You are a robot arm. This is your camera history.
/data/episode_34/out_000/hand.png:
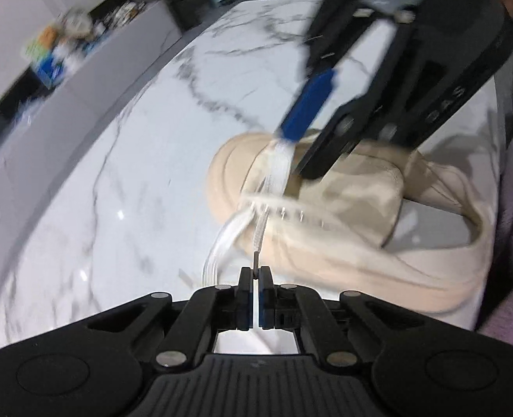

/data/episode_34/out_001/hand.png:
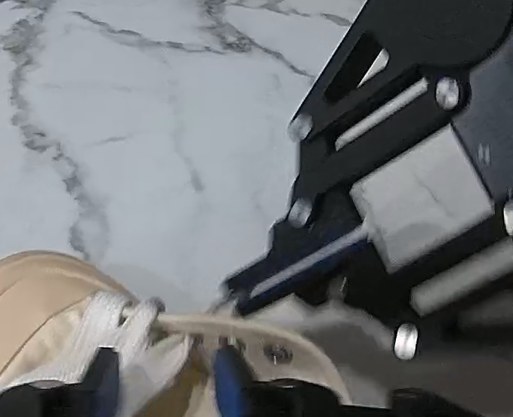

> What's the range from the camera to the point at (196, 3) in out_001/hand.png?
It's roughly 527 mm from the lens.
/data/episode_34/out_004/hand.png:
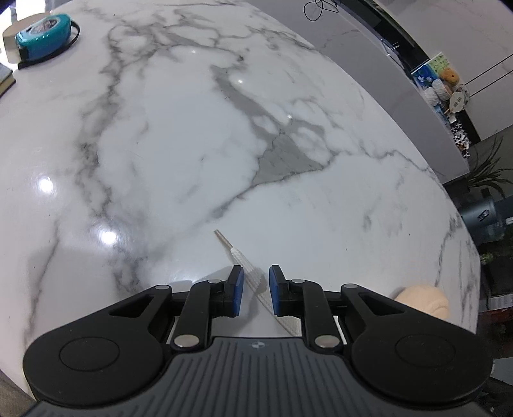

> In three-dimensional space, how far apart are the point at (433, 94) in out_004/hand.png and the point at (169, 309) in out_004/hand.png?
Around 1699 mm.
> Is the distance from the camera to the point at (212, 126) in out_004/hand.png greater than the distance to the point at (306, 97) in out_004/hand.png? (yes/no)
no
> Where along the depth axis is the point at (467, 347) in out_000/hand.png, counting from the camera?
Around 54 mm.
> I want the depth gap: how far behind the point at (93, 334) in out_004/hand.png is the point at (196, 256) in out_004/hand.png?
Estimated 113 mm.
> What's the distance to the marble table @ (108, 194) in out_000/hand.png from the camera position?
360 mm or so.
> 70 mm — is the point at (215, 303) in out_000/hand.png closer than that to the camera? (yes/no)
no
